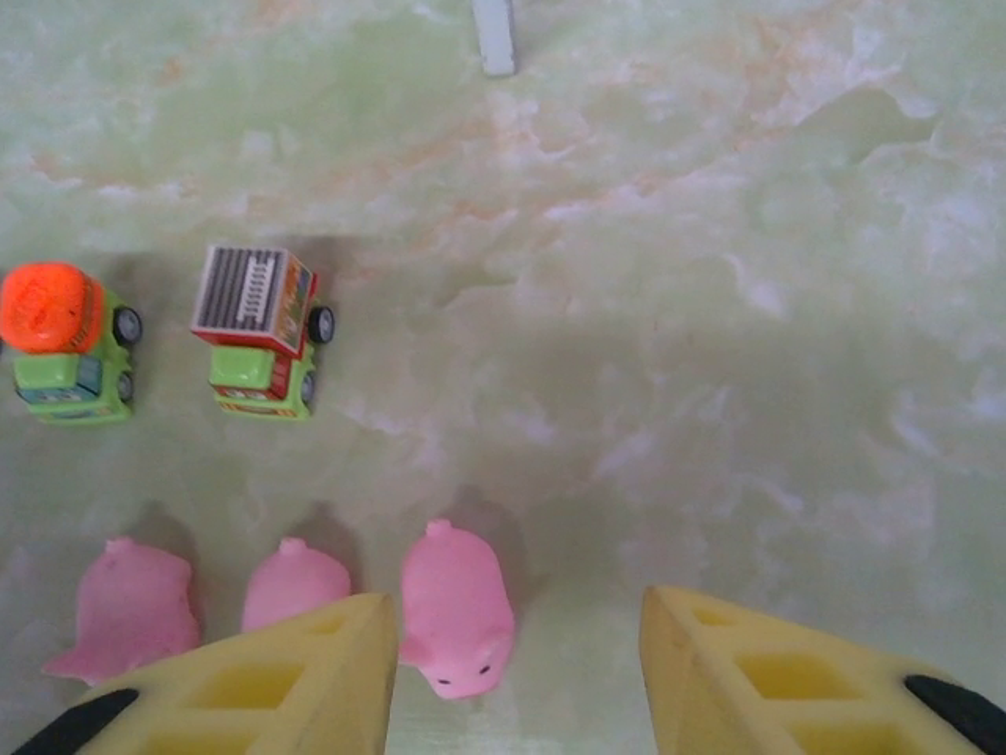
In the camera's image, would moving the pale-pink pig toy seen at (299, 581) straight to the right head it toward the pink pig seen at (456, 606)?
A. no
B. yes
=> B
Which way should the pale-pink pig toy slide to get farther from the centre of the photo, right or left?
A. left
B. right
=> A
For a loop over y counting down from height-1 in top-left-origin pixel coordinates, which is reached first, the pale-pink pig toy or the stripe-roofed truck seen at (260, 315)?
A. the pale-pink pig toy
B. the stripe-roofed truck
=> A
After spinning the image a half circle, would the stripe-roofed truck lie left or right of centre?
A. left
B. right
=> B
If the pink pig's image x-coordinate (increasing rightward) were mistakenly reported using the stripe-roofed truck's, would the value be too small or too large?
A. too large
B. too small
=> B
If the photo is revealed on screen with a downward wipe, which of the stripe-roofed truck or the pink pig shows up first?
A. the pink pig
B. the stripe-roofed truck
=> B
